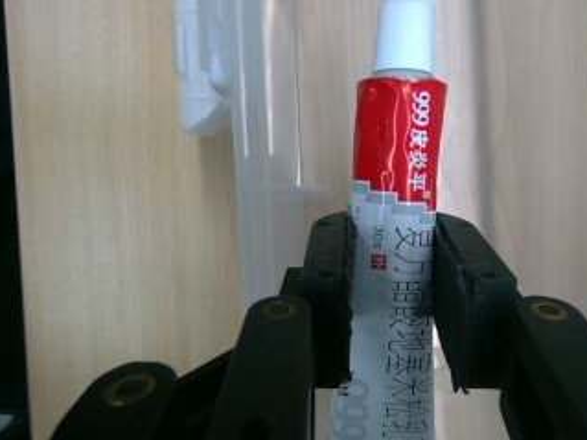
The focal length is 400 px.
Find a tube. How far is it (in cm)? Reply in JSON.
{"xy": [383, 402], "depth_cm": 9.6}
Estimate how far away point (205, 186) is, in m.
0.209
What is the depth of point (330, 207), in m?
0.210
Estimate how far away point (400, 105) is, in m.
0.092
